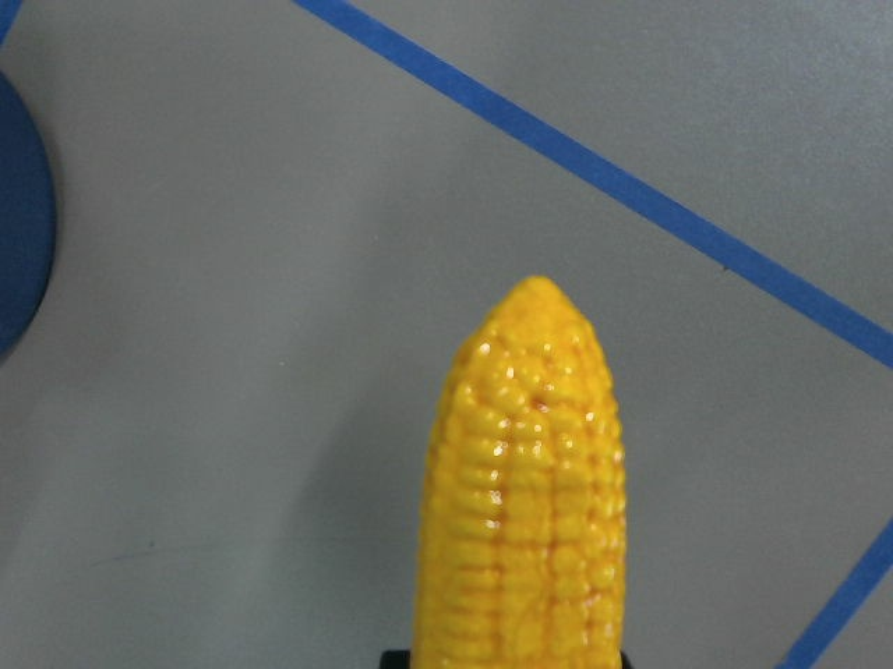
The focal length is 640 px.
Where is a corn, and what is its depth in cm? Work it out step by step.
Position in the image: (522, 554)
Opposite edges: (427, 470), (622, 481)
Size in pixels = sqrt((622 - 427)^2 + (481 - 470)^2) = 195 px
Physical size: about 3.8 cm
Distance = focal length * physical size / size in pixels = 640 * 3.8 / 195 = 12.5 cm
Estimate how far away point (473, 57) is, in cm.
23.6
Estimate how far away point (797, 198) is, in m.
0.224
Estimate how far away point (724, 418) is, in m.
0.233
